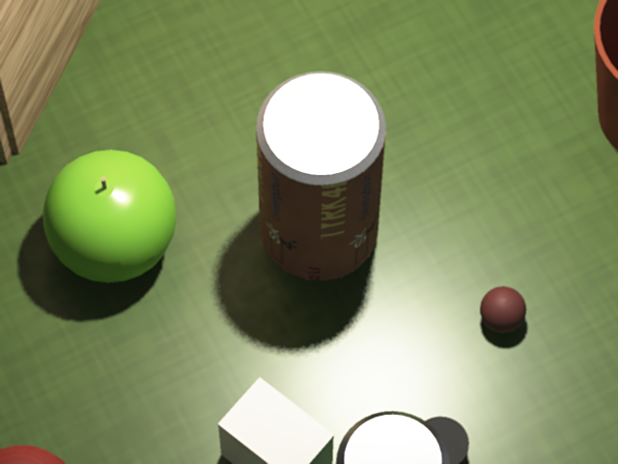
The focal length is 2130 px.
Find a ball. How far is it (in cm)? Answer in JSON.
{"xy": [503, 309], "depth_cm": 114.3}
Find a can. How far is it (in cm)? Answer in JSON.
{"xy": [320, 174], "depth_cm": 106.8}
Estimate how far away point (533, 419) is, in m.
1.141
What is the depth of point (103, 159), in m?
1.139
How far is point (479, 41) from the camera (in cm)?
124.5
